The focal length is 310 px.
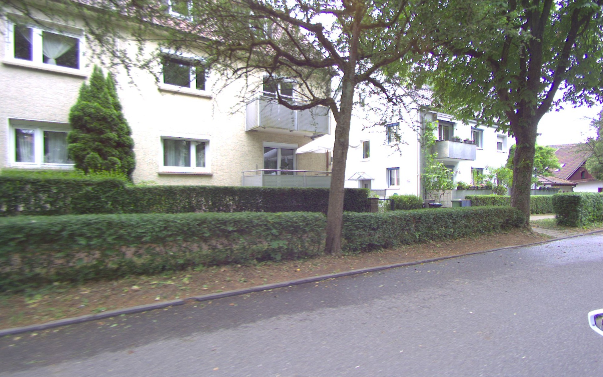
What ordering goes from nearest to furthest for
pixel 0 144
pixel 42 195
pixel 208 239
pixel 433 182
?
pixel 208 239 → pixel 42 195 → pixel 0 144 → pixel 433 182

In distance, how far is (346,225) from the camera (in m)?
7.04

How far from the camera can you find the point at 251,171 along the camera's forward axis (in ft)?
43.0

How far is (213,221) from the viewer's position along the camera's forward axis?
527 centimetres

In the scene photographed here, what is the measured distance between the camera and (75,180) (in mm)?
7264

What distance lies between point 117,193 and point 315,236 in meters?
5.14

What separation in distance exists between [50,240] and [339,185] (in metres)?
5.09

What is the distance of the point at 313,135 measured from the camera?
14911 mm

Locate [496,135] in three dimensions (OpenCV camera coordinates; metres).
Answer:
(16.20, -4.49, 26.01)

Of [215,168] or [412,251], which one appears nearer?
[412,251]

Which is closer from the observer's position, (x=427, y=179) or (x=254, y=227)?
(x=254, y=227)

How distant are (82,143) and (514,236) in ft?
45.1

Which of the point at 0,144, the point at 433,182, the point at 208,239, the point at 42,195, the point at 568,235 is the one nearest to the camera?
the point at 208,239

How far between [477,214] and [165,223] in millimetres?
9824

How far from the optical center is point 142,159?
35.3 ft

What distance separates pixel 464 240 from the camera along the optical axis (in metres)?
9.16

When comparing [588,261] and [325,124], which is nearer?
[588,261]

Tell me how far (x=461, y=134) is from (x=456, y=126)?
804mm

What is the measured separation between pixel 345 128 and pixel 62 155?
9120 millimetres

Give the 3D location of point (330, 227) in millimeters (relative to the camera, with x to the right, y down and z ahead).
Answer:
(593, 786, 6837)

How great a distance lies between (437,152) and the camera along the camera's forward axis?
19717 millimetres

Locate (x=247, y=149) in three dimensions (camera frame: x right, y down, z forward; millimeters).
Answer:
(-2364, -1653, 13000)

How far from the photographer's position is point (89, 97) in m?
9.12
